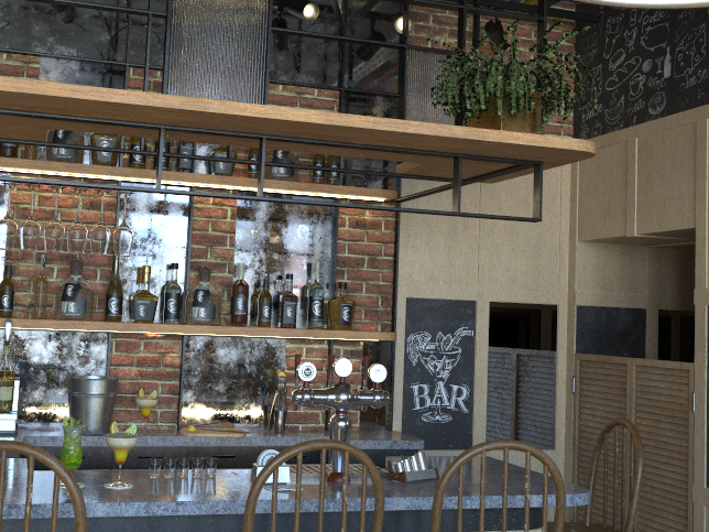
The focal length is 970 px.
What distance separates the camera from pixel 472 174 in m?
3.98

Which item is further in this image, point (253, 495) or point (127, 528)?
point (127, 528)

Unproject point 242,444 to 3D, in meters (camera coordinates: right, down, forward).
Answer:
(-0.51, 0.81, 4.42)

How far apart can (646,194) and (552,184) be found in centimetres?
70

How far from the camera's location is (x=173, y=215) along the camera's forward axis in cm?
459

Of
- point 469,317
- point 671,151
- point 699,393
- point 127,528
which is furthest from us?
point 469,317

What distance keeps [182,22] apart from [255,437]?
6.64 ft

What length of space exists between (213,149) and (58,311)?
1058 millimetres

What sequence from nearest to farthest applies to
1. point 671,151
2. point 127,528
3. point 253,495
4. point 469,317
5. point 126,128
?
point 253,495 → point 127,528 → point 126,128 → point 671,151 → point 469,317

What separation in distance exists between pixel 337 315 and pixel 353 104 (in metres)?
1.09

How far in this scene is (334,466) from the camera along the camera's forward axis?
10.9 ft

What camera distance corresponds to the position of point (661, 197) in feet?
14.9

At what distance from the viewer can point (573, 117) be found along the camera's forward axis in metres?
5.34

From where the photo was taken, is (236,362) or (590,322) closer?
(236,362)

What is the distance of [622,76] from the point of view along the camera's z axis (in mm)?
4915

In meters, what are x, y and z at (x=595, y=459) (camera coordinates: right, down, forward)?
(0.96, 0.77, 3.92)

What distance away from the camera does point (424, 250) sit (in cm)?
501

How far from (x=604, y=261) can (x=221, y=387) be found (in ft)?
7.10

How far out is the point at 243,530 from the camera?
8.65ft

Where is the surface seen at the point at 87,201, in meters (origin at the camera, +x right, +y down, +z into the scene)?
(-1.24, -0.30, 4.47)

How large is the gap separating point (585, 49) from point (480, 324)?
160cm

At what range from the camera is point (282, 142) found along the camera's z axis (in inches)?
134
